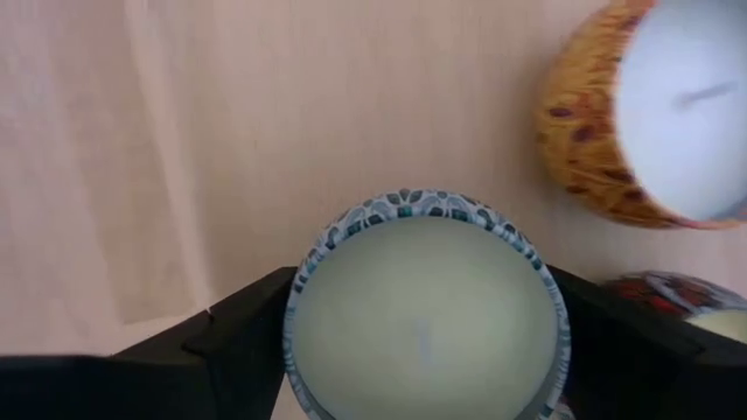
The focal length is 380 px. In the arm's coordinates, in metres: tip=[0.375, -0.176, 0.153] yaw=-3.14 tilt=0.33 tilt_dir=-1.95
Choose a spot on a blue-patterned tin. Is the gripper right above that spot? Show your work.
Blue-patterned tin: at (426, 315)
Spot straight below the gripper: (411, 276)
Gap right in the image ≈ -0.003 m
Gap up in the image ≈ -0.002 m
Image right, in the arm's axes = (cos(yaw), sin(yaw)) = (cos(-3.14), sin(-3.14)) = (-1.000, -0.002)
Image up, in the arm's axes = (-sin(yaw), cos(yaw)) = (0.002, -1.000)
Move = gap right × image right + gap up × image up = -0.003 × (-1.000, -0.002) + (-0.002) × (0.002, -1.000) = (0.003, 0.002) m
New position = tip + move = (0.375, -0.176) + (0.003, 0.002) = (0.378, -0.174) m
Distance to move = √(0.003² + 0.002²) = 0.004 m
Lined up (within 0.02 m)? 0.004 < 0.02, so yes
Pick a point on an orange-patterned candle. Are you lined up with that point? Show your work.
Orange-patterned candle: at (648, 111)
Spot straight below the gripper: (411, 276)
Gap right in the image ≈ 0.050 m
Gap up in the image ≈ 0.043 m
Image right, in the arm's axes = (cos(yaw), sin(yaw)) = (cos(-3.14), sin(-3.14)) = (-1.000, -0.002)
Image up, in the arm's axes = (-sin(yaw), cos(yaw)) = (0.002, -1.000)
Move = gap right × image right + gap up × image up = 0.050 × (-1.000, -0.002) + 0.043 × (0.002, -1.000) = (-0.050, -0.043) m
New position = tip + move = (0.375, -0.176) + (-0.050, -0.043) = (0.325, -0.219) m
Distance to move = √((-0.050)² + (-0.043)²) = 0.066 m
Lined up (within 0.02 m)? 0.066 ≥ 0.02, so no
